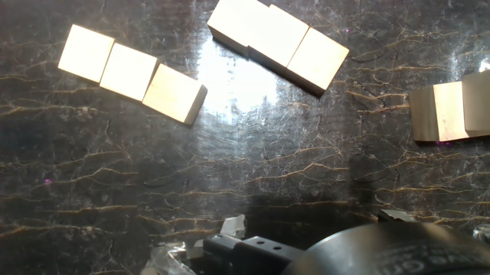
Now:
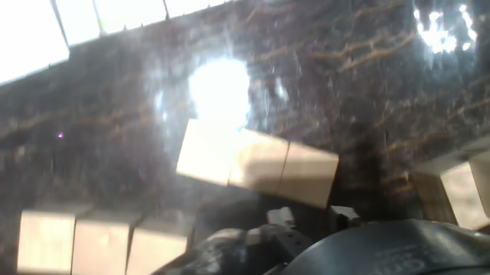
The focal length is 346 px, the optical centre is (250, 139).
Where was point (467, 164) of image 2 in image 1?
[460, 83]
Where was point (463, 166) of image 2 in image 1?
[456, 84]
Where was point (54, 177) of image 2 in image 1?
[102, 15]
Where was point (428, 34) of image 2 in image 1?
out of view
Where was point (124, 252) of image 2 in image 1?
[147, 79]
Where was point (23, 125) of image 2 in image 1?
out of view
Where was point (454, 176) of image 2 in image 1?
[446, 90]
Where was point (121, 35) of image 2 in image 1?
out of view
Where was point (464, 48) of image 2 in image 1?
out of view
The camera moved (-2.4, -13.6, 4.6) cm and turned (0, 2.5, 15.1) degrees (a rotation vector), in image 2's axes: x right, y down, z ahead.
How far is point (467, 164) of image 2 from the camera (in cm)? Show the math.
Same point in image 1: (460, 83)
Lens distortion: small
With the camera's turn undone = (460, 83) rotated by (0, -2.5, -15.1) degrees = (419, 35)
Disparity in y = 35 - 164 = -129 px
Pixels from centre = 35 - 139 = -104 px
Depth = (focal length * move down - pixels from centre * move ahead) / disparity = (346 * (-13.6) - (-104) * 4.6) / (-129) = (-4705.6 - (-478.4)) / (-129) = -4227.2 / (-129) = 32.8 cm
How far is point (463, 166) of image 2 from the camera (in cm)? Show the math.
Same point in image 1: (456, 84)
Lens distortion: small
With the camera's turn undone = (456, 84) rotated by (0, -2.5, -15.1) degrees = (416, 37)
Disparity in y = 37 - 166 = -129 px
Pixels from centre = 37 - 139 = -102 px
Depth = (focal length * move down - pixels from centre * move ahead) / disparity = (346 * (-13.6) - (-102) * 4.6) / (-129) = (-4705.6 - (-469.2)) / (-129) = -4236.4 / (-129) = 32.8 cm
